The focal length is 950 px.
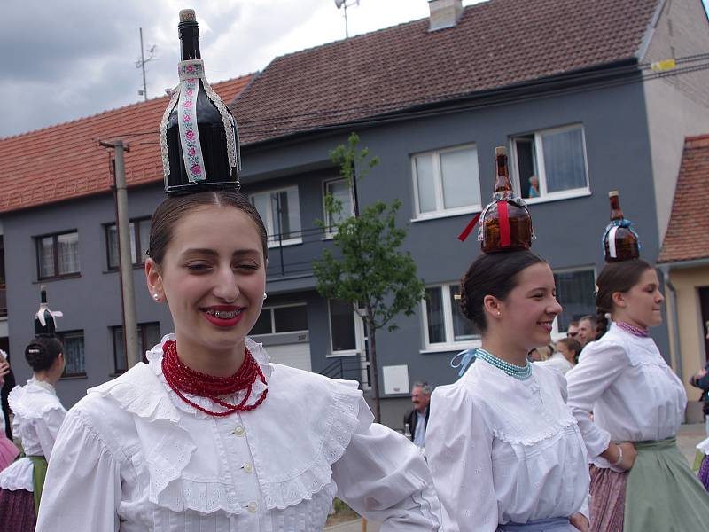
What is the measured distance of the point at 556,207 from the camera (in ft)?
62.8

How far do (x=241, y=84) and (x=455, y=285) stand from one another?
9799 mm

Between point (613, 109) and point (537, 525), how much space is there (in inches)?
630

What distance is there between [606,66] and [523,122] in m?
1.98

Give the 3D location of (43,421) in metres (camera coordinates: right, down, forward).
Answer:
(-2.35, 1.17, 7.16)

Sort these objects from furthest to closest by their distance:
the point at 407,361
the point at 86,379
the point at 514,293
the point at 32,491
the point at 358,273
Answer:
1. the point at 86,379
2. the point at 407,361
3. the point at 358,273
4. the point at 32,491
5. the point at 514,293

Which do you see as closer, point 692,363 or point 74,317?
point 692,363

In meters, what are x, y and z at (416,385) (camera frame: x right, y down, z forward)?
(0.71, 1.35, 10.70)

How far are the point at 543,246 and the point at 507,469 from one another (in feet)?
51.9

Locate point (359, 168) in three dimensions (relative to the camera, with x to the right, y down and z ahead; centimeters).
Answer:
(11, -223, 2178)

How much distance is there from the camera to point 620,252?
5.79 m

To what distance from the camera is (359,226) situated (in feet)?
53.6

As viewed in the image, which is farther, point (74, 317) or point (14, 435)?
point (74, 317)

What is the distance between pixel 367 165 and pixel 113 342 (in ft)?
33.1

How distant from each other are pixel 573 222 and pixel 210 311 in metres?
17.2

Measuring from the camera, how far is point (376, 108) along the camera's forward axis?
70.5 feet

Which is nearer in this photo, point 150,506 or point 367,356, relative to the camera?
point 150,506

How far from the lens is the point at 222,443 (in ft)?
7.97

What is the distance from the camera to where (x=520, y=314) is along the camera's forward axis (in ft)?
13.1

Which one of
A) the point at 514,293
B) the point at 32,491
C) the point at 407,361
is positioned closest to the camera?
the point at 514,293

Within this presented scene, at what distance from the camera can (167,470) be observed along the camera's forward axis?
2.31 m

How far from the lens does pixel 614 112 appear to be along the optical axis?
18578 mm

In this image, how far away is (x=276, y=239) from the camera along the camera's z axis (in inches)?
958
